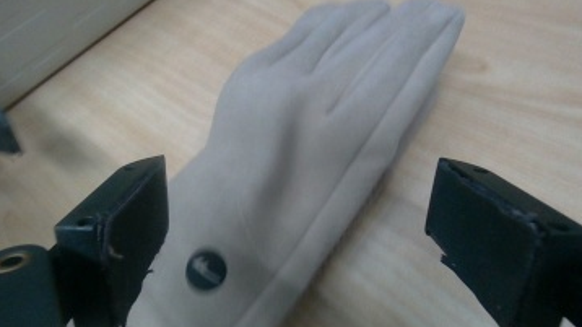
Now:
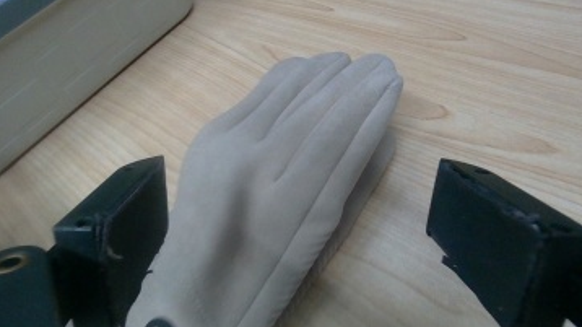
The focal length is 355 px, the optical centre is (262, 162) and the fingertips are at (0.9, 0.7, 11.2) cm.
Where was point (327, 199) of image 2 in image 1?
[384, 133]
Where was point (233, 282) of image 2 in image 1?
[282, 215]
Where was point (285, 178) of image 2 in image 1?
[340, 109]
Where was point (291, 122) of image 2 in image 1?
[345, 55]
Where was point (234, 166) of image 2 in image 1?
[283, 97]
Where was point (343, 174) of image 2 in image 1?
[403, 107]
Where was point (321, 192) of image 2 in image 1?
[377, 126]
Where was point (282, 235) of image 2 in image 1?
[335, 168]
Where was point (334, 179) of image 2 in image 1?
[392, 113]
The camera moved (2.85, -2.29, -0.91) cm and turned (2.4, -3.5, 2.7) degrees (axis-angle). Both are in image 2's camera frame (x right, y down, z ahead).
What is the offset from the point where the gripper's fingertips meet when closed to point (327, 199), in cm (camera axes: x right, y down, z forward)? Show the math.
In image 1: (384, 133)
Lens distortion: small
Corrected for the turn = (384, 133) rotated by (-2.4, 3.5, -2.7) degrees = (407, 141)
Parallax in x = 407 - 327 = 80 px
Pixels from centre = 407 - 262 = 145 px
Depth = (focal length × move right - pixels from centre × move ahead) / parallax = (355 × 2.85 - 145 × (-0.91)) / 80 = (1011.75 - (-131.95)) / 80 = 1143.7 / 80 = 14.3 cm
Right of the camera = (x - centre x) × depth / focal length = (327 - 262) × 14.3 / 355 = 2.6 cm
Down from the camera = (y - centre y) × depth / focal length = (199 - 162) × 14.3 / 355 = 1.5 cm
Offset = (right, down, depth) - fingertips = (2.6, 1.5, 14.3) - (0.9, 0.7, 11.2) = (1.7, 0.8, 3.1) cm
Would the fingertips close on that exact spot? no
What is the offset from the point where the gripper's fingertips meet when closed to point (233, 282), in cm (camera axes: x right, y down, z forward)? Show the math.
In image 1: (282, 215)
Lens distortion: small
Corrected for the turn = (282, 215) rotated by (-2.4, 3.5, -2.7) degrees = (307, 229)
Parallax in x = 307 - 233 = 74 px
Pixels from centre = 307 - 262 = 45 px
Depth = (focal length × move right - pixels from centre × move ahead) / parallax = (355 × 2.85 - 45 × (-0.91)) / 74 = (1011.75 - (-40.95)) / 74 = 1052.7 / 74 = 14.2 cm
Right of the camera = (x - centre x) × depth / focal length = (233 - 262) × 14.2 / 355 = -1.2 cm
Down from the camera = (y - centre y) × depth / focal length = (282 - 162) × 14.2 / 355 = 4.8 cm
Offset = (right, down, depth) - fingertips = (-1.2, 4.8, 14.2) - (0.9, 0.7, 11.2) = (-2.1, 4.1, 3.0) cm
Would the fingertips close on that exact spot? no
